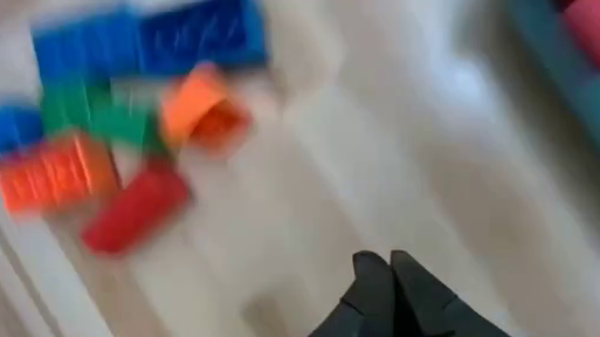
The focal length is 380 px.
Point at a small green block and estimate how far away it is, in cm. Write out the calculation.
Location: (124, 123)
Endpoints: (128, 142), (133, 107)
Size in pixels = √((133 - 128)² + (142 - 107)²) = 35 px
Physical size ≈ 1.9 cm
Depth = focal length · physical size / size in pixels = 380 · 1.9 / 35 = 20.6 cm
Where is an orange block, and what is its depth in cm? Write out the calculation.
Location: (49, 178)
Endpoints: (2, 189), (112, 157)
Size in pixels = √((112 - 2)² + (189 - 157)²) = 115 px
Physical size ≈ 6.8 cm
Depth = focal length · physical size / size in pixels = 380 · 6.8 / 115 = 22.5 cm
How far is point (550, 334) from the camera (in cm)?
18.9
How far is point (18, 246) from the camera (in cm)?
25.5
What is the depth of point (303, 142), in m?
0.205
